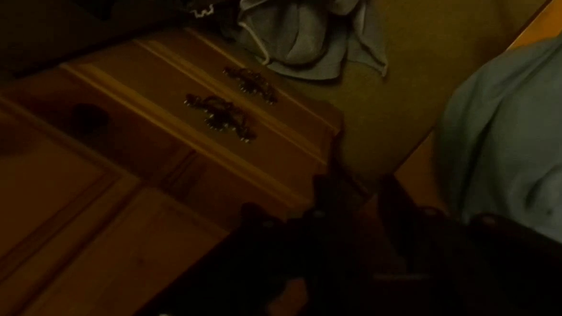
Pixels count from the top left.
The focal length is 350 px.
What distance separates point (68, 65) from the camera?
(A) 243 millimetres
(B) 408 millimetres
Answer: B
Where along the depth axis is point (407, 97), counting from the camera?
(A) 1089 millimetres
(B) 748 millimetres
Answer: B
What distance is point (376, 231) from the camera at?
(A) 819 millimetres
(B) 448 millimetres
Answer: B
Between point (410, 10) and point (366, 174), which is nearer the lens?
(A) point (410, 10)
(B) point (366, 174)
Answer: A
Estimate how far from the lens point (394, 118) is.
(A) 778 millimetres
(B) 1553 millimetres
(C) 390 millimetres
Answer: A
